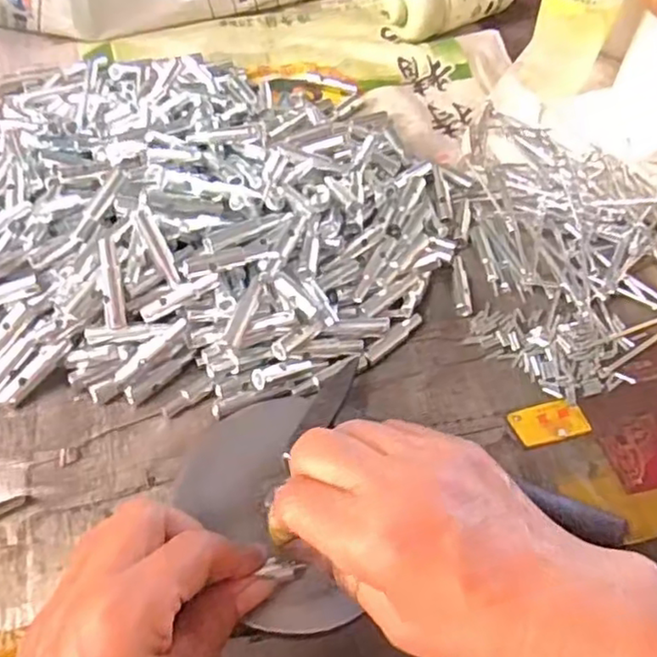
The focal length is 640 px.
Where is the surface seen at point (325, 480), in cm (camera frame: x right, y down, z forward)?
(-0.1, 6.2, 26.0)

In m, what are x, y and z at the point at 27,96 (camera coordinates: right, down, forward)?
(-0.258, -0.200, 0.550)

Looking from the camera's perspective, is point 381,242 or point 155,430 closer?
point 155,430

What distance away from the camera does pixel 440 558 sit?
0.760 ft

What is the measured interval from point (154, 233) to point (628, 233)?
33.5 cm

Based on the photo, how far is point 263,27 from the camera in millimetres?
660

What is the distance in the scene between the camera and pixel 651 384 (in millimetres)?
398

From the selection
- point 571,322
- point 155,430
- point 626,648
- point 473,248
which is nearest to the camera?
point 626,648

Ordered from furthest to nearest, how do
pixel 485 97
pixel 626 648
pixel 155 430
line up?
pixel 485 97 > pixel 155 430 > pixel 626 648

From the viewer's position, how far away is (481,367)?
409 mm

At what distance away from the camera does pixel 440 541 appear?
0.234 m

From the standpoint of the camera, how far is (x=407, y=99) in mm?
599

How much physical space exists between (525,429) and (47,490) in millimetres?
271

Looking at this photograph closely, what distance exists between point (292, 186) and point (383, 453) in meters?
0.239

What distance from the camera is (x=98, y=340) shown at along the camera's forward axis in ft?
1.254

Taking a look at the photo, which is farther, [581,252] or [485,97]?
[485,97]

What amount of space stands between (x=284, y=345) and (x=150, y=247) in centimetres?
9.8

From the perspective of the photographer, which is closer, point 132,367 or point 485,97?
point 132,367

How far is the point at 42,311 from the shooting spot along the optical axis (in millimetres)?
388

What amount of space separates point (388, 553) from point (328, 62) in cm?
53.2

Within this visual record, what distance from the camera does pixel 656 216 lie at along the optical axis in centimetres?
48.1

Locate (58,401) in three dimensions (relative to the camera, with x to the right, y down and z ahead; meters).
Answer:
(-0.163, 0.044, 0.386)

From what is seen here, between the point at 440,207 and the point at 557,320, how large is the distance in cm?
13.1
